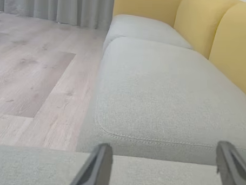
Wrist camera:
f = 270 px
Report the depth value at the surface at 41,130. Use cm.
Around 118 cm

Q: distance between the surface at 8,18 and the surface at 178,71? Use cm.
Around 300 cm

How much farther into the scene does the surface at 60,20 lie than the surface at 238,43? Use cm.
Around 251 cm

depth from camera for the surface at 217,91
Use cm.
Around 84 cm

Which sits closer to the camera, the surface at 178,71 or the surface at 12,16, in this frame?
The surface at 178,71

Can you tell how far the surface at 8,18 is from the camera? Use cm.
Around 344 cm

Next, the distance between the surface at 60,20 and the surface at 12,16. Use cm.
Around 56 cm

